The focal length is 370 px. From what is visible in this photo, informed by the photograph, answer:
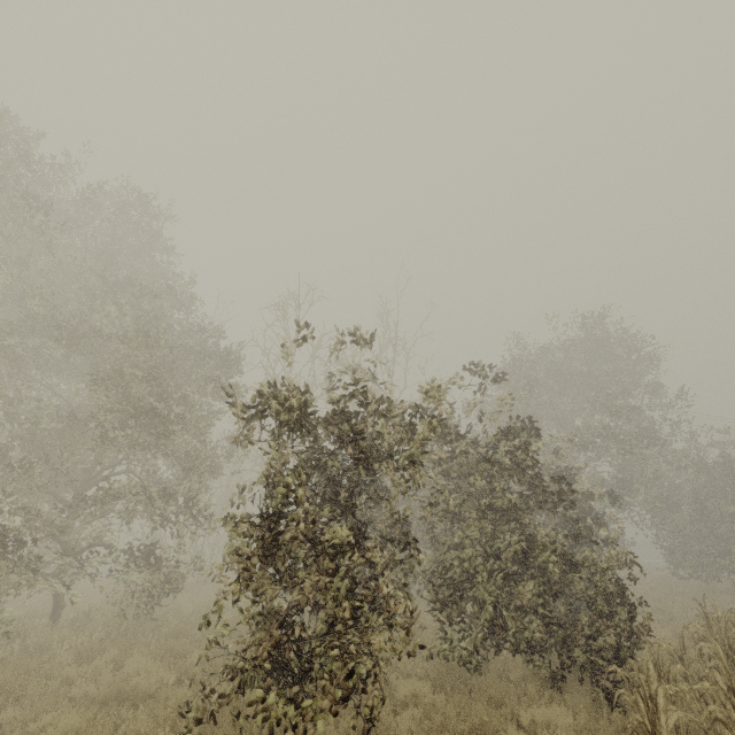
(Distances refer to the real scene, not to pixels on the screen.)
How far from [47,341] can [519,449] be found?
44.9ft

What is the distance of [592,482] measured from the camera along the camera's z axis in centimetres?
1630

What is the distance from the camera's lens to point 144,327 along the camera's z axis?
11.2 metres

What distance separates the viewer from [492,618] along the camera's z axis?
21.4ft

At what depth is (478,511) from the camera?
816 cm

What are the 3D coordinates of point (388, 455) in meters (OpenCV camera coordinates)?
(0.33, 1.37, 5.73)

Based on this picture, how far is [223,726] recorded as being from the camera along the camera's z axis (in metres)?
5.19

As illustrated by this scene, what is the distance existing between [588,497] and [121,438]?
13.2 meters

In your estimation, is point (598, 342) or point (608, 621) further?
point (598, 342)

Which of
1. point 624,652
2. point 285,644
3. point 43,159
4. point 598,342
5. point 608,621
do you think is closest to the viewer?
point 285,644

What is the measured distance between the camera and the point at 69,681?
24.6ft

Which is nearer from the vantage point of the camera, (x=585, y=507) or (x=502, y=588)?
(x=502, y=588)

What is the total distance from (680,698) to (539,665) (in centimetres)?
286

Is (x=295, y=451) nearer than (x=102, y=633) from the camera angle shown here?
Yes

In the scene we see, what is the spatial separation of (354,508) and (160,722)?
14.9 feet

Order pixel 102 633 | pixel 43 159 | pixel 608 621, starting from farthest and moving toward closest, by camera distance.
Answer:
pixel 43 159
pixel 102 633
pixel 608 621

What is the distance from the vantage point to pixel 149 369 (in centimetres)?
1138

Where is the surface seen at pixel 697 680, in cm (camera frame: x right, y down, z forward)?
(557, 528, 620)

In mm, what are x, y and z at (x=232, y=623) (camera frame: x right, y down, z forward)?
(-4056, 7681, 11047)

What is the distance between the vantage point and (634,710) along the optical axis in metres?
4.56

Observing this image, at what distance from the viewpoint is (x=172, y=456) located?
41.5ft

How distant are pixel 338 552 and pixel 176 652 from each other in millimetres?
7523
